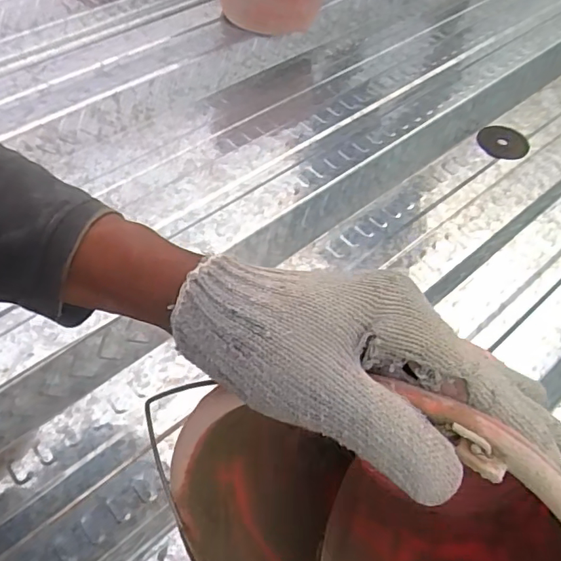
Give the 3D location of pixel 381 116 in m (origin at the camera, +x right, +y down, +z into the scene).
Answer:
(0.142, -0.230, 0.718)

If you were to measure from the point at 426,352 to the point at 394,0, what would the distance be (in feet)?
3.10

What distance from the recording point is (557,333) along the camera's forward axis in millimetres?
525

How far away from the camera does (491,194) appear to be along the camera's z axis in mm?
708

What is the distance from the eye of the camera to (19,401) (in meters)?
0.48

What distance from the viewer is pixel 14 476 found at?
0.48 metres

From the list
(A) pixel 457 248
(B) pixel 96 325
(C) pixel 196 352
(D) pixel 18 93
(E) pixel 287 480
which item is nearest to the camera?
(C) pixel 196 352

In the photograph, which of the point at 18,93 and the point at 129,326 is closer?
the point at 129,326

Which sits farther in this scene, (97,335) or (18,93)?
(18,93)

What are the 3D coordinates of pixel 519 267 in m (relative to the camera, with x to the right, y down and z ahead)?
(0.268, -0.014, 0.573)

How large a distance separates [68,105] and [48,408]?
42.6 centimetres

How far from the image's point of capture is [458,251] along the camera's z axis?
0.65 m

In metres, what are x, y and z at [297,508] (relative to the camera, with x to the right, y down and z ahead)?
(0.013, 0.176, 0.395)

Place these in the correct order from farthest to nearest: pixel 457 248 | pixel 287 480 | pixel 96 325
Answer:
pixel 457 248
pixel 96 325
pixel 287 480

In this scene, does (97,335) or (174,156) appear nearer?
(97,335)

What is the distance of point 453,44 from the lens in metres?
0.84

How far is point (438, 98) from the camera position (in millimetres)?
744

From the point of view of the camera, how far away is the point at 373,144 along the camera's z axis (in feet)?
2.25

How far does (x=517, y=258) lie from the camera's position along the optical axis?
581 mm

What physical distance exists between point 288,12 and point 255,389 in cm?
72.8

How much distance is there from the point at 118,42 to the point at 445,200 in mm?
553

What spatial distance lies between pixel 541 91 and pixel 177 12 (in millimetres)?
623

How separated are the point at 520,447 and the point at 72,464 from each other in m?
0.42
